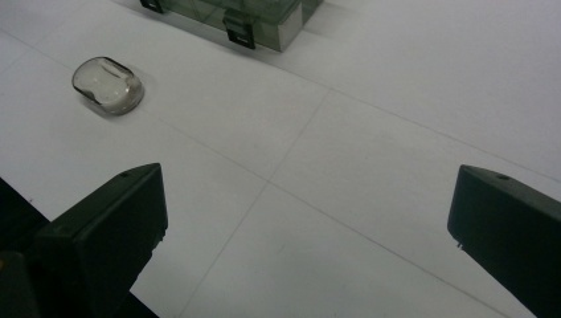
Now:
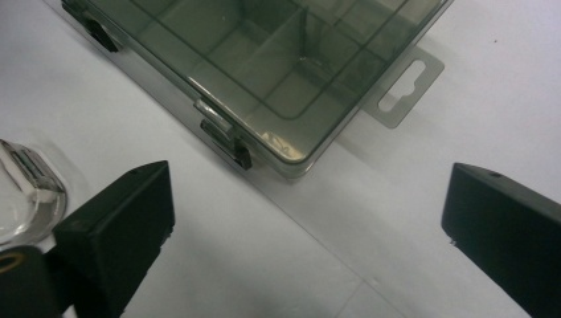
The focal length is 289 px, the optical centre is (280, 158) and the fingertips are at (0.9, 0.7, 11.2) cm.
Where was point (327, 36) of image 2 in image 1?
out of view
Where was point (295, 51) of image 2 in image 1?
out of view
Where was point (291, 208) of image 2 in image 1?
[283, 64]
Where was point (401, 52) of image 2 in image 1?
out of view
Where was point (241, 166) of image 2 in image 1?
[249, 47]
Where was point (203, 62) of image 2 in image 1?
out of view
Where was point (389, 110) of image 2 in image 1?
out of view
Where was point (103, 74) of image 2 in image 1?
[156, 28]
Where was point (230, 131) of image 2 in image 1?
[241, 11]
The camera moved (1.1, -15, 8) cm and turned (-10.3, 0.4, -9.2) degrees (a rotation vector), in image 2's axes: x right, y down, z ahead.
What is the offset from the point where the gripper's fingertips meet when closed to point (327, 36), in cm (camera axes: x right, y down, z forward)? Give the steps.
Match in image 1: out of view, so can't triangulate
Estimated depth: about 14.0 cm
Right of the camera = (x - centre x) * depth / focal length = (327 - 280) * 14.0 / 289 = 2.3 cm
Down from the camera = (y - centre y) * depth / focal length = (36 - 158) * 14.0 / 289 = -5.9 cm
Offset = (right, down, depth) - fingertips = (2.3, -5.9, 14.0) - (0.9, 0.7, 11.2) = (1.4, -6.6, 2.8) cm
Is that point where the fingertips would close? no
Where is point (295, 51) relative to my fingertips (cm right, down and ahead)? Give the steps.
Match in image 1: out of view, so can't triangulate
Estimated depth: about 15.9 cm
Right of the camera = (x - centre x) * depth / focal length = (295 - 280) * 15.9 / 289 = 0.8 cm
Down from the camera = (y - centre y) * depth / focal length = (51 - 158) * 15.9 / 289 = -5.9 cm
Offset = (right, down, depth) - fingertips = (0.8, -5.9, 15.9) - (0.9, 0.7, 11.2) = (-0.1, -6.6, 4.7) cm
Is that point where the fingertips would close? no
